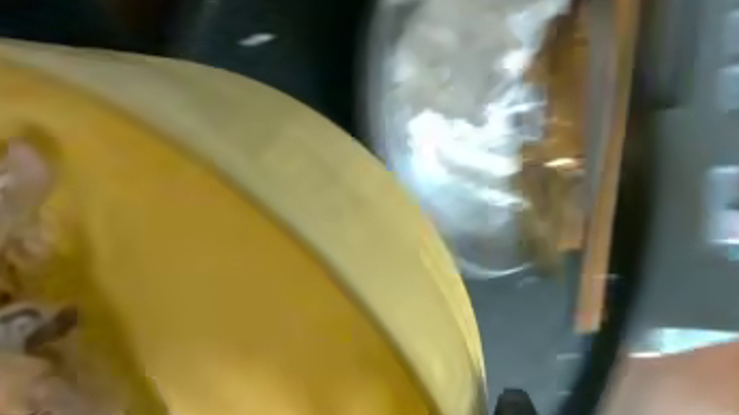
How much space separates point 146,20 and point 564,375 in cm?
32.1

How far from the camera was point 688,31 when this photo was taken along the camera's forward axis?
46.2 centimetres

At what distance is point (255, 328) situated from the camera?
0.138 meters

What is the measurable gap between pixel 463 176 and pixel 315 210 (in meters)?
0.237

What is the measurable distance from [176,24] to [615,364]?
13.79 inches

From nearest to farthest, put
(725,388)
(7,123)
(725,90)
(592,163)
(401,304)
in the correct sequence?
(401,304)
(7,123)
(592,163)
(725,90)
(725,388)

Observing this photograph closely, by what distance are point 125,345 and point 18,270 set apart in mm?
23

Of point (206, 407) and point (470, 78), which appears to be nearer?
point (206, 407)

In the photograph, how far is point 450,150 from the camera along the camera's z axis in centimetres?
30.3

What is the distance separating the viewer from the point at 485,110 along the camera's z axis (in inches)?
12.37

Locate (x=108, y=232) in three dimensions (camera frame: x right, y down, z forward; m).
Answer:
(-0.047, 0.004, 0.137)

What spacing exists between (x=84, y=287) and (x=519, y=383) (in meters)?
0.299

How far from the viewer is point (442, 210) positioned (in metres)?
0.309

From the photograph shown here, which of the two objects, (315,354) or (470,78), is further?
(470,78)

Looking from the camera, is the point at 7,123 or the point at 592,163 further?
the point at 592,163

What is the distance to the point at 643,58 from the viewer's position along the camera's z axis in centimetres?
47.2

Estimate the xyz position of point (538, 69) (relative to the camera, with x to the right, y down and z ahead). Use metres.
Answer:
(0.083, -0.068, 0.331)

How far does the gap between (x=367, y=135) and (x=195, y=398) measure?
146 millimetres

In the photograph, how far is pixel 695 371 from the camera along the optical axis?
1.974 ft

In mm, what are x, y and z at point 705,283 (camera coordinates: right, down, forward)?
(226, 52, 441)

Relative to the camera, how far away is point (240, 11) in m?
0.250

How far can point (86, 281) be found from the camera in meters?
0.142

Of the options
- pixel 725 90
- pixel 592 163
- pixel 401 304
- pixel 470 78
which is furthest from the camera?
pixel 725 90
